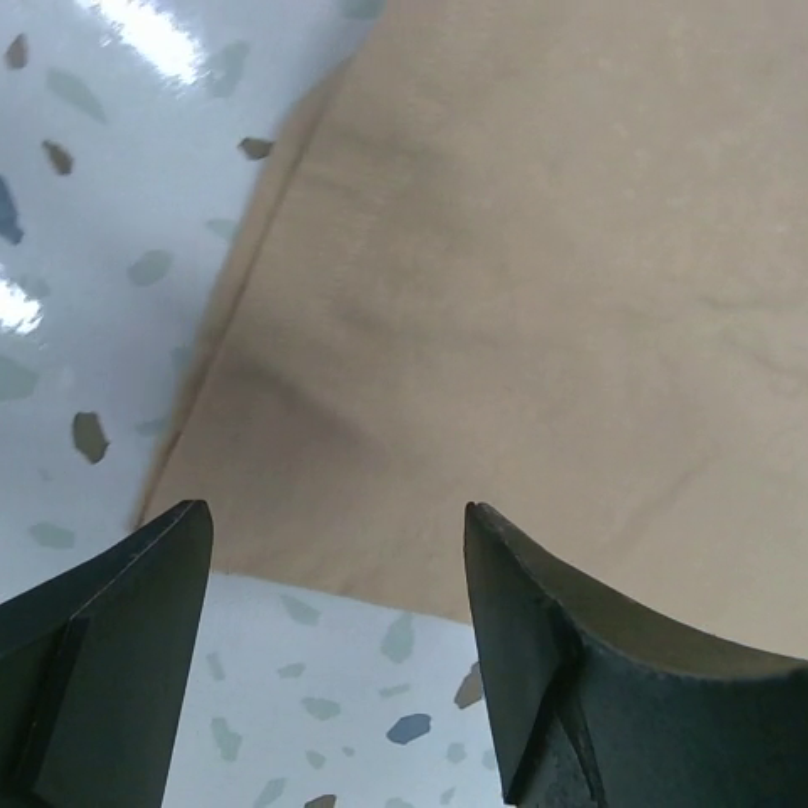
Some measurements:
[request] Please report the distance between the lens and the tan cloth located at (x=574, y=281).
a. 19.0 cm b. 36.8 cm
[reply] a.
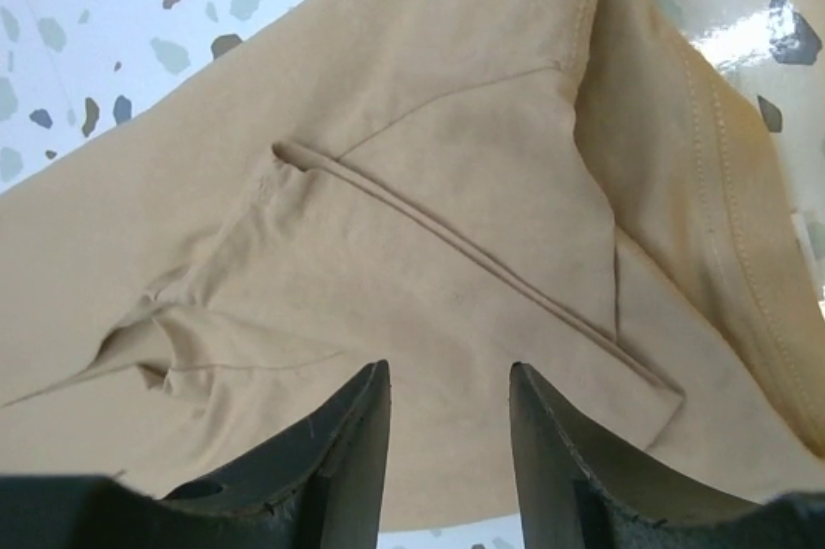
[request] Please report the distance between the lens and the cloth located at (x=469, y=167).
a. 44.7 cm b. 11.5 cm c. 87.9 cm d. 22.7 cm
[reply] d.
